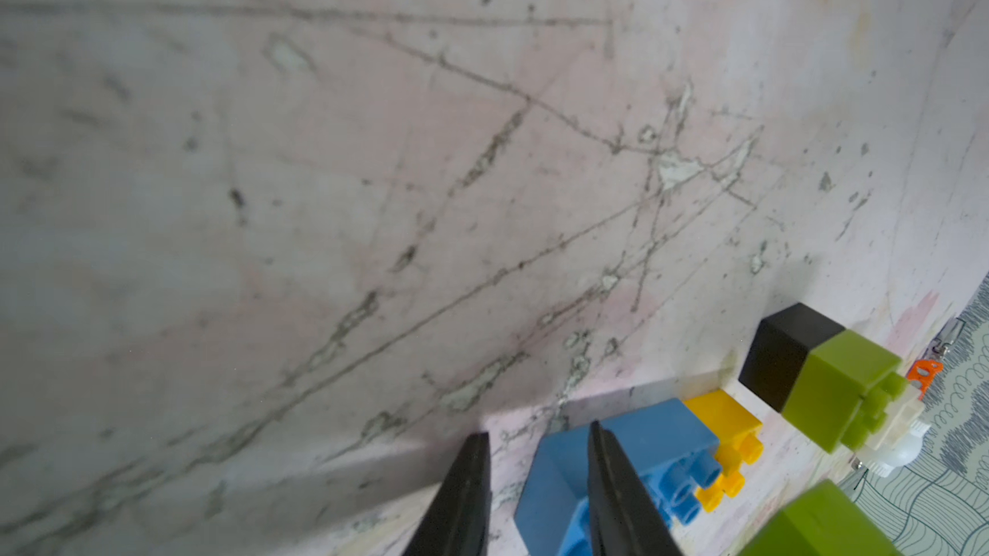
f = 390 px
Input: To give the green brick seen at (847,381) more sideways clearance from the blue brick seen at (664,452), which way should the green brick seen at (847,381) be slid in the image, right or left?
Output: Right
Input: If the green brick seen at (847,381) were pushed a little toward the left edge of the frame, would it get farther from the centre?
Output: No
